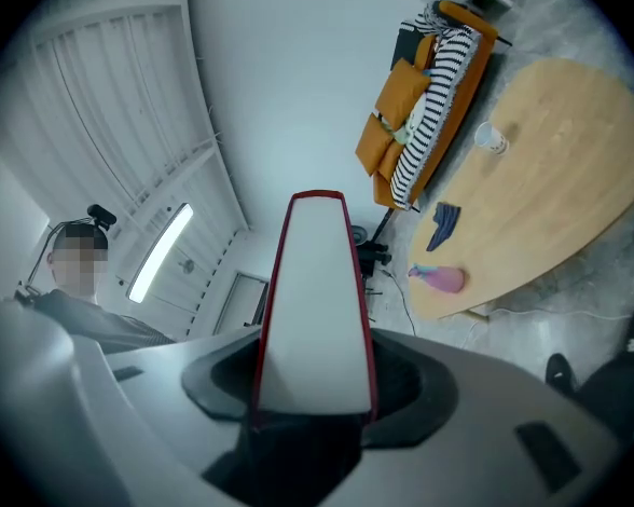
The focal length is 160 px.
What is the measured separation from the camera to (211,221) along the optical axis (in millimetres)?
2527

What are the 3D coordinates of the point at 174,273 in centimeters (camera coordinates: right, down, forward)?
(-203.7, 28.4, 189.6)

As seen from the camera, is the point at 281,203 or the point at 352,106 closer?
the point at 352,106

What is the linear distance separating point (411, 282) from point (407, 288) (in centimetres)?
92.5

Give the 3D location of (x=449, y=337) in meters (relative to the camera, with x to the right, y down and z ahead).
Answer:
(0.837, 0.534, 0.798)

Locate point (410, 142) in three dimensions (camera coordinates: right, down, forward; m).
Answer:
(0.757, -0.905, 1.070)

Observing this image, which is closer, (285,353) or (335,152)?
(285,353)

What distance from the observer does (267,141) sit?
6.012ft

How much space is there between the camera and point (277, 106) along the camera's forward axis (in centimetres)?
142.9

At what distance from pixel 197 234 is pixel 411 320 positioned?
304.6 cm

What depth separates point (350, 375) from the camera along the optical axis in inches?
2.57

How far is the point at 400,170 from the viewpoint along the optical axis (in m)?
1.28

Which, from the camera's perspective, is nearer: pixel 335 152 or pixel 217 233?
pixel 335 152

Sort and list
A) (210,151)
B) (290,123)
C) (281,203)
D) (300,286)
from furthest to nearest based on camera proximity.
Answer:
1. (281,203)
2. (210,151)
3. (290,123)
4. (300,286)

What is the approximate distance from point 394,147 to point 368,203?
115.0 cm

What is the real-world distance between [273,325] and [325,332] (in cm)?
2.8

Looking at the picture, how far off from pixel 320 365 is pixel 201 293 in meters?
3.35

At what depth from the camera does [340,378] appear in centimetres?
6.5

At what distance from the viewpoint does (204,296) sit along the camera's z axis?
8.777ft

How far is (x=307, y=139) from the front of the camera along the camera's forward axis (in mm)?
1735

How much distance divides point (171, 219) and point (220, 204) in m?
1.36

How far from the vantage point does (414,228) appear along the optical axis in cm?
159.3

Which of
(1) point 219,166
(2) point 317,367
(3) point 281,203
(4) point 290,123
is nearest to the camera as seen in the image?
(2) point 317,367
